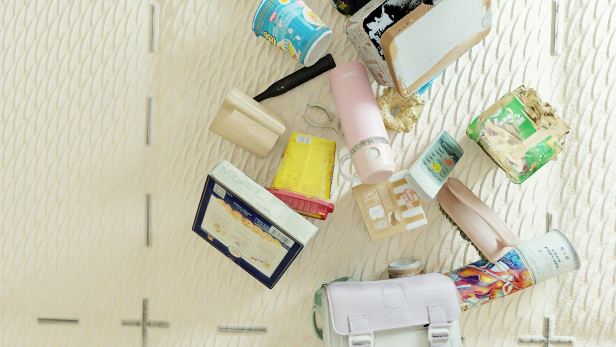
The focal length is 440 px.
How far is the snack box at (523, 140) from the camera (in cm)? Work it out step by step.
Opposite edges: (493, 103), (549, 160)
Actual size across the line of sight: about 12.7 cm
Apparent size = sqrt((549 - 493)^2 + (160 - 103)^2) = 80 px
Distance from the camera = focal length * actual size / apparent size = 440 * 12.7 / 80 = 69.8 cm
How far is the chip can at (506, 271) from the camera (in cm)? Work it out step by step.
Opposite edges: (458, 293), (574, 246)
Actual size across the line of sight: about 20.6 cm
Apparent size = sqrt((574 - 458)^2 + (293 - 246)^2) = 125 px
Distance from the camera = focal length * actual size / apparent size = 440 * 20.6 / 125 = 72.5 cm
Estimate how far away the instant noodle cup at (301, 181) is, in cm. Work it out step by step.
Opposite edges: (301, 133), (301, 215)
Actual size across the line of sight: about 13.6 cm
Apparent size = 215 - 133 = 82 px
Distance from the camera = focal length * actual size / apparent size = 440 * 13.6 / 82 = 73.0 cm
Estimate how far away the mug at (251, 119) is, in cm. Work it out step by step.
Opposite edges: (223, 101), (282, 134)
Actual size across the line of sight: about 11.2 cm
Apparent size = sqrt((282 - 223)^2 + (134 - 101)^2) = 68 px
Distance from the camera = focal length * actual size / apparent size = 440 * 11.2 / 68 = 72.5 cm
